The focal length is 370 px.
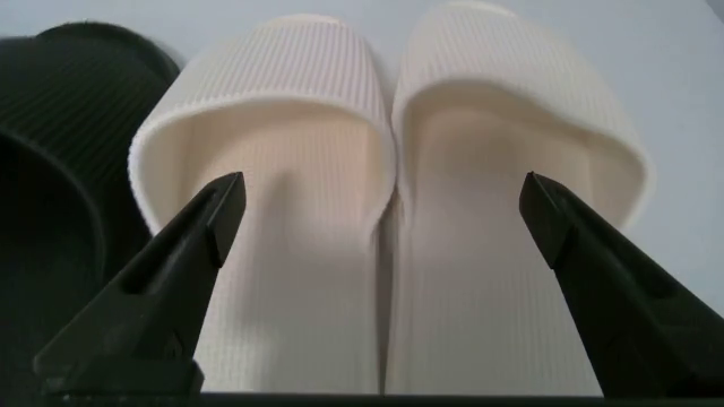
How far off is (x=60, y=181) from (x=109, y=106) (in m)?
0.038

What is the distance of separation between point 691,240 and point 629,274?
0.163 m

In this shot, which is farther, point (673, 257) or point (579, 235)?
point (673, 257)

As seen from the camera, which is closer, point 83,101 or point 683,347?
point 683,347

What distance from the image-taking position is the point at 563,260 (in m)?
0.100

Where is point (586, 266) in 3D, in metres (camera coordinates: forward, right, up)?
(0.089, 0.056, -0.016)

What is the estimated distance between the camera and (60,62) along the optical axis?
160 millimetres

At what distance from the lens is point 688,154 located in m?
0.222

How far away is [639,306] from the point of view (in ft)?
0.238

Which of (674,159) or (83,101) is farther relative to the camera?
(674,159)

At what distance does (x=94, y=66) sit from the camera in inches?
6.61

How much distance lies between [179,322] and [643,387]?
0.313 feet

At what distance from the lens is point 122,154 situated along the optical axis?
5.92 inches

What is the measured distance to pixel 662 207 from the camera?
0.205m

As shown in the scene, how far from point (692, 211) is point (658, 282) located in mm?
177

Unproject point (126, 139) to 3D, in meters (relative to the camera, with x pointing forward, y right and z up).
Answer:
(0.153, -0.098, 0.026)

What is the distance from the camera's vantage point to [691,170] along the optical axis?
217mm
